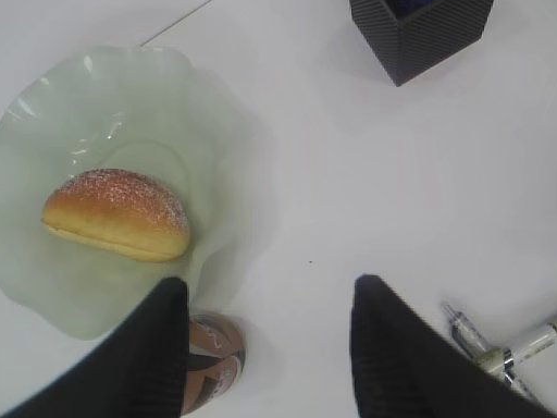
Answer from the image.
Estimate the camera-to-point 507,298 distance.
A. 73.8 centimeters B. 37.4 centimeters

B.

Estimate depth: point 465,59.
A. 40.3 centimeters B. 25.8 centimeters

A.

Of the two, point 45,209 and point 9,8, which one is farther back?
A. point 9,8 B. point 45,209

A.

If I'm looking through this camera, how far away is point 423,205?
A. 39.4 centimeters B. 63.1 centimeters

A.

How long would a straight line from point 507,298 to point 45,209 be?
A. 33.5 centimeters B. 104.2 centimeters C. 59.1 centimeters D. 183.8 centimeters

A.

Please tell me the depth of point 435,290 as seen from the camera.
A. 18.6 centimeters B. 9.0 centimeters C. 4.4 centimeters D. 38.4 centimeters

D.

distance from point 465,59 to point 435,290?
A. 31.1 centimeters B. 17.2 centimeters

B.

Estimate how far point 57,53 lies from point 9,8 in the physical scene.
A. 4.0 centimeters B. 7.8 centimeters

B.

